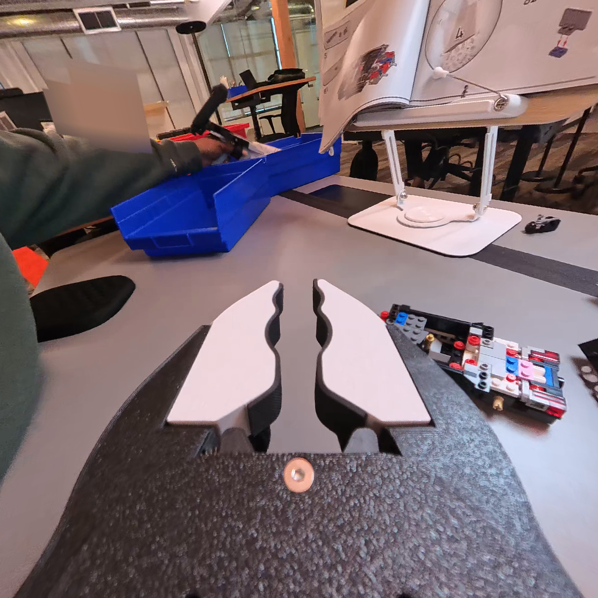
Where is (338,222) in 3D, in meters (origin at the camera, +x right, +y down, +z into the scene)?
(0.075, -0.146, 0.479)

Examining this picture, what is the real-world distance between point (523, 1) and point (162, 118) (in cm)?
147.4

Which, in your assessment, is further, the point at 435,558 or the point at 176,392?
the point at 176,392

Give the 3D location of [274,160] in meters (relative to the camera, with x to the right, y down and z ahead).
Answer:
(-0.062, -0.349, 0.632)

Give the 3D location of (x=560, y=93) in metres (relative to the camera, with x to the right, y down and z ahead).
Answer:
(0.228, -0.180, 0.220)

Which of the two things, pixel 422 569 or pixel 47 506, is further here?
pixel 47 506

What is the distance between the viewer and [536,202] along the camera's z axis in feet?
6.132

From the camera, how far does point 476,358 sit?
0.622ft

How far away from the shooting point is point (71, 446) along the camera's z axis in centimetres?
21.3

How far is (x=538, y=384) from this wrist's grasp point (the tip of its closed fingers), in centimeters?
17.3

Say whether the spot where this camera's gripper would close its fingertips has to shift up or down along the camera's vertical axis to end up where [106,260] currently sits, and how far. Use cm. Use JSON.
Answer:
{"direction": "up", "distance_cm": 7.4}

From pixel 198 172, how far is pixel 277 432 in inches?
24.80

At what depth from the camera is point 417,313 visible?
0.227 meters

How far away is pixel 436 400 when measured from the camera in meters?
0.068

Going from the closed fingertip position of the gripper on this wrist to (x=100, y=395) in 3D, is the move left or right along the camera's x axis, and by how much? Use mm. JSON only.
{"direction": "left", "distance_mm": 197}

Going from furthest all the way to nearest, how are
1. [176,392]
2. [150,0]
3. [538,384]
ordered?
[150,0], [538,384], [176,392]

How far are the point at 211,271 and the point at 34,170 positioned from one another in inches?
11.84

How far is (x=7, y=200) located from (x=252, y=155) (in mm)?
500

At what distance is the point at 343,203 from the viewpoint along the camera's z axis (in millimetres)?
555

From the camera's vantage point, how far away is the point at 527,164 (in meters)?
2.550

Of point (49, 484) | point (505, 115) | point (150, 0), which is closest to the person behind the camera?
point (49, 484)

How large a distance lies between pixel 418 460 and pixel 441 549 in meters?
0.016

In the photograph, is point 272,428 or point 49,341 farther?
point 49,341

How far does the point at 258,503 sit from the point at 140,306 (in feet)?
1.293

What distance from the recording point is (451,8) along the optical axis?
10.22 inches

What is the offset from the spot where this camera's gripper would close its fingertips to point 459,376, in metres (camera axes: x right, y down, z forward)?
(0.113, 0.062, 0.031)

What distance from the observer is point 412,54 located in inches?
11.26
